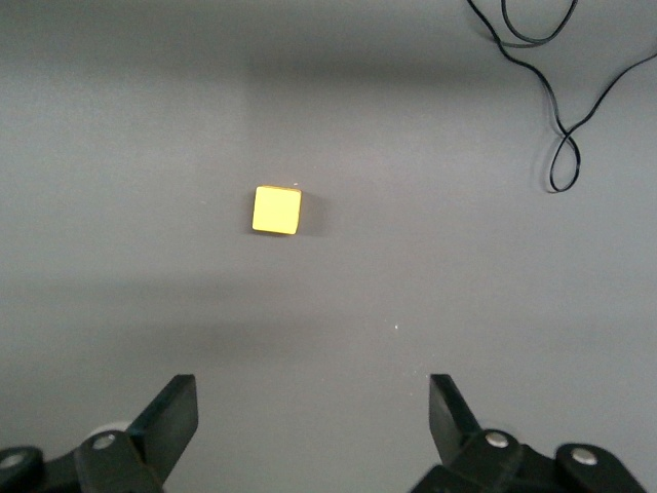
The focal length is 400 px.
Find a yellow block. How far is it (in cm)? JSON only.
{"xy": [277, 205], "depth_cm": 45.9}
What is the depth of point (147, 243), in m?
0.51
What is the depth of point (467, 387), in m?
0.56
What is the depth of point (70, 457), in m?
0.11
